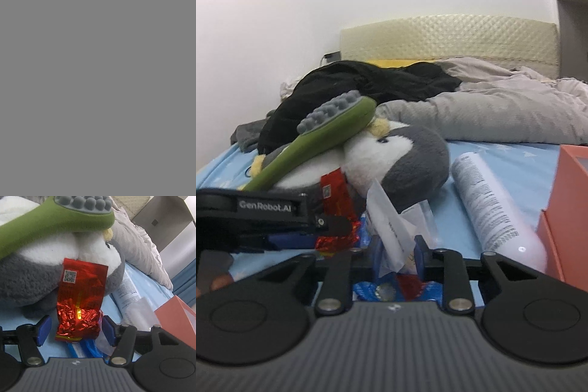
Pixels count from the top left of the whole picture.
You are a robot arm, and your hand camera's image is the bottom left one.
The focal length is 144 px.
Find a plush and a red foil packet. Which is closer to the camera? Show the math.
Plush: pixel (16, 278), depth ≈ 10.9 cm
Red foil packet: pixel (80, 302), depth ≈ 15.5 cm
Compare the depths: 10.9 < 15.5
Closer to the camera: plush
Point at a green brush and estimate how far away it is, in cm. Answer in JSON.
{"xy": [5, 236], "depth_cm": 9.2}
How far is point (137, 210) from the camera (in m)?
1.60
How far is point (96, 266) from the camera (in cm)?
15.5
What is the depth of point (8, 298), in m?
0.11
